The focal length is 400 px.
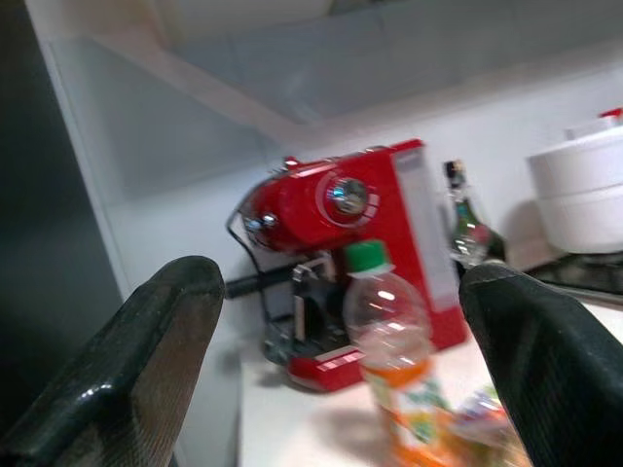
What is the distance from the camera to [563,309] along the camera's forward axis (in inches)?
2.72

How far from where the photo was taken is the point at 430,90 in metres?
0.798

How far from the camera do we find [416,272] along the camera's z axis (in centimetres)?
49.3

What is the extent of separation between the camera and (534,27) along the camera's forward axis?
0.836 meters

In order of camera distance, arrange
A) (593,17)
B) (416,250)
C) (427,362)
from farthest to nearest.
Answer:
(593,17)
(416,250)
(427,362)

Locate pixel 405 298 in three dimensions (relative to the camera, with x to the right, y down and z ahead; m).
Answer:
(0.062, 0.045, 0.275)

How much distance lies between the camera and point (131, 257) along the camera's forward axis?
61.1cm

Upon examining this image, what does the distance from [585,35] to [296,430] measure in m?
0.981

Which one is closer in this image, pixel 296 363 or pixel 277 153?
pixel 296 363

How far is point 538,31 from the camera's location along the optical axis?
0.838m

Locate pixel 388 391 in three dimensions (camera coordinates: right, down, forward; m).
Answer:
(0.049, 0.107, 0.266)

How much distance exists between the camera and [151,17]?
0.612 metres

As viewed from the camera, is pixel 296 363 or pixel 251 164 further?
pixel 251 164

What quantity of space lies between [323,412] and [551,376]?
0.404m

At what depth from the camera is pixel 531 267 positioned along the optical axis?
2.243ft

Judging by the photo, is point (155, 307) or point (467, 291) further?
point (467, 291)

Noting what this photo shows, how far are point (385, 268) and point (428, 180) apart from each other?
0.907 feet

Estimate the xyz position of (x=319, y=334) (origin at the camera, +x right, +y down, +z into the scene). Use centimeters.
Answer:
(0.6, 13.9, 54.5)

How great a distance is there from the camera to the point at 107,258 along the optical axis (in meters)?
0.600

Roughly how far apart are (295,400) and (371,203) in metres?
0.253

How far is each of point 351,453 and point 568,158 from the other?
0.498m

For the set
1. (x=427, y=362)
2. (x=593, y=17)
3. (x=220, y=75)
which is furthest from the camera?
(x=593, y=17)

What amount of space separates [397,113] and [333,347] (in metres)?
0.491
